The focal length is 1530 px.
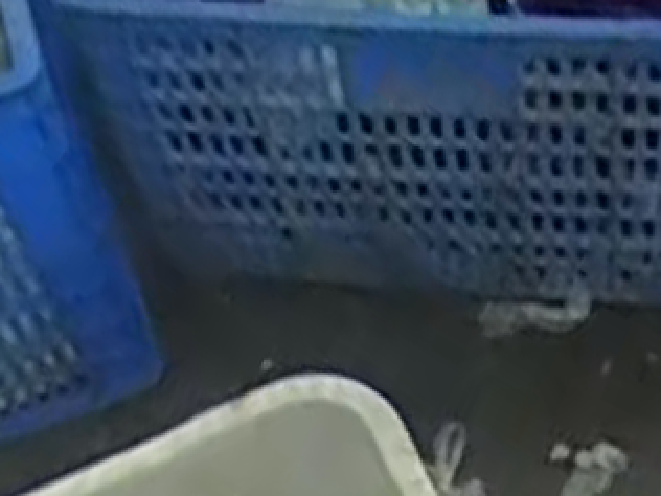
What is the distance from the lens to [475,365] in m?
1.43

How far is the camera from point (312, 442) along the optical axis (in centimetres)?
104.5

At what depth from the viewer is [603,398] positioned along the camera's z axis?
1.39m

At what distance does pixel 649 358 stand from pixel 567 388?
3.18 inches

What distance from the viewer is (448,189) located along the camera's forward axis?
51.75 inches

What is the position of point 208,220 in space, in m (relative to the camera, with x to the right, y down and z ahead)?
(-0.110, -0.025, 1.391)

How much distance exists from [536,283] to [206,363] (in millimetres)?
339

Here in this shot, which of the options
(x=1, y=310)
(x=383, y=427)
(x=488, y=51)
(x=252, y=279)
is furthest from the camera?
(x=252, y=279)

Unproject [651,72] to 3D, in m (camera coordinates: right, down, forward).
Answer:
(0.240, -0.131, 1.127)

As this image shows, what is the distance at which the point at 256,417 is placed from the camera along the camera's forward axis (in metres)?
1.02

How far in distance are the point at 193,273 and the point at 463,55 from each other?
39.2 centimetres

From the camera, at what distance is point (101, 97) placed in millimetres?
1284

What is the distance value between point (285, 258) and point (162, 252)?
0.12 meters

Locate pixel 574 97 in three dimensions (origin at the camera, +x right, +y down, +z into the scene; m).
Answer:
(0.190, -0.118, 1.181)

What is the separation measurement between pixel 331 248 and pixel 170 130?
0.19 meters

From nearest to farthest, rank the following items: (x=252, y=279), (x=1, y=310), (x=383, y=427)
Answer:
1. (x=383, y=427)
2. (x=1, y=310)
3. (x=252, y=279)

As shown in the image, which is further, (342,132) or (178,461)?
(342,132)

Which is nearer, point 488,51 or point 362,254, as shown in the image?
point 488,51

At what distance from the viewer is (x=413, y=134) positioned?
1.26 metres

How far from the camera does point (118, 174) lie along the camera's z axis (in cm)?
136.4

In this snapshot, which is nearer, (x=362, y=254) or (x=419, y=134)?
(x=419, y=134)

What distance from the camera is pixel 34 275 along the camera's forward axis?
4.106ft

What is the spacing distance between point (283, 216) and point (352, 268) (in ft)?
0.28
